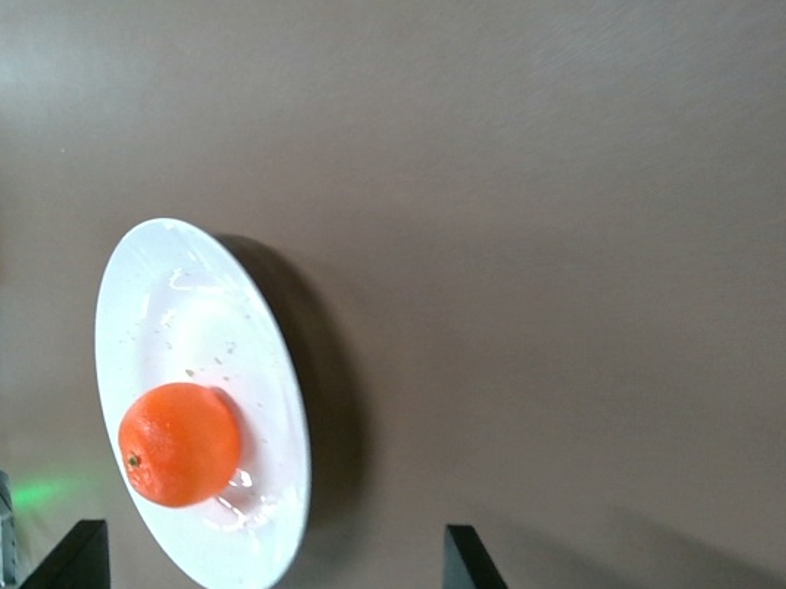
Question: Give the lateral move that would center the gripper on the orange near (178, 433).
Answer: left by 6.5 cm

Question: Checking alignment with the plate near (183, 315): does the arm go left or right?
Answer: left

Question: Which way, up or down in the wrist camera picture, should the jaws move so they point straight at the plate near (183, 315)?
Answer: up

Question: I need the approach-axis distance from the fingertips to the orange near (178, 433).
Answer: 14.9 cm

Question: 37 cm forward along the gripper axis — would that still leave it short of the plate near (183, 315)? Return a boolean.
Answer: false

